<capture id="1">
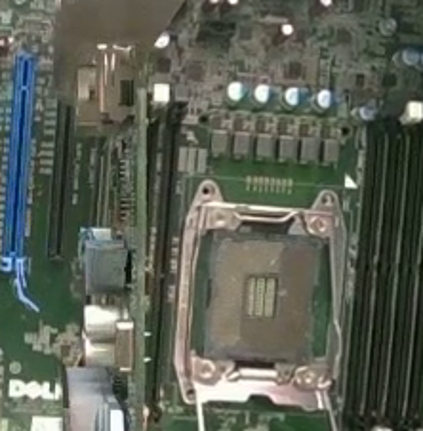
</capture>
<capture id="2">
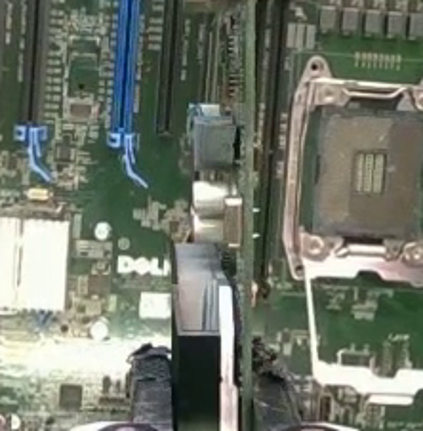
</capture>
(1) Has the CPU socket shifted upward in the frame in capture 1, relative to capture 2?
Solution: No
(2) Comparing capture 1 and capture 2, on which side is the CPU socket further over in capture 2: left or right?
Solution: Right
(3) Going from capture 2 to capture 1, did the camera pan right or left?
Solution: Right
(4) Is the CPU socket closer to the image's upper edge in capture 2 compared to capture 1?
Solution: Yes
